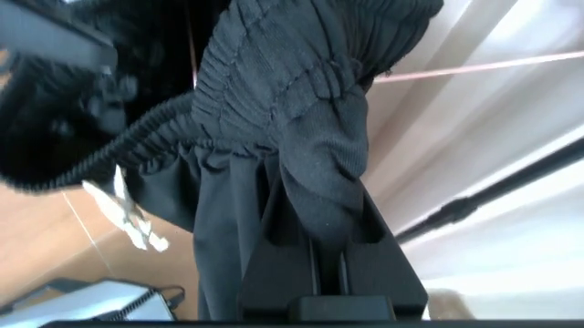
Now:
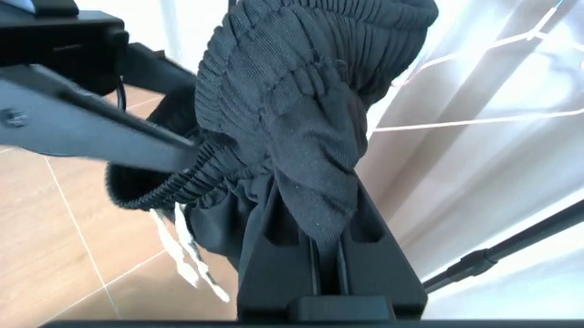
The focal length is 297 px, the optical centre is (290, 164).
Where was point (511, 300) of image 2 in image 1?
[487, 243]
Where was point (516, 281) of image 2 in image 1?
[493, 227]
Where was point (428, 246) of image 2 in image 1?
[411, 195]
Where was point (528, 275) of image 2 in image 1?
[505, 220]
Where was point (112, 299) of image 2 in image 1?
[101, 252]
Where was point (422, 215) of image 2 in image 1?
[407, 164]
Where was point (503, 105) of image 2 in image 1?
[497, 45]
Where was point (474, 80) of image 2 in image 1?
[468, 18]
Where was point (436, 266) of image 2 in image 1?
[417, 215]
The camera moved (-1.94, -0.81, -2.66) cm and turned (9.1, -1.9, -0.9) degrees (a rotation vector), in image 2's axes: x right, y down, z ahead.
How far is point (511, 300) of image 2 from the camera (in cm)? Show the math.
Match in image 1: (487, 243)
Lens distortion: small
With the camera's turn undone = (487, 243) rotated by (-9.1, 1.9, 0.9) degrees = (512, 302)
Disparity in y = 302 - 300 = 2 px, too small to triangulate
Estimated depth ≈ 74.3 cm
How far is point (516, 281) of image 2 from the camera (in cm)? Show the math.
Match in image 1: (493, 227)
Lens distortion: small
With the camera's turn undone = (493, 227) rotated by (-9.1, 1.9, 0.9) degrees = (517, 284)
Disparity in y = 284 - 281 = 3 px, too small to triangulate
Estimated depth ≈ 73.3 cm
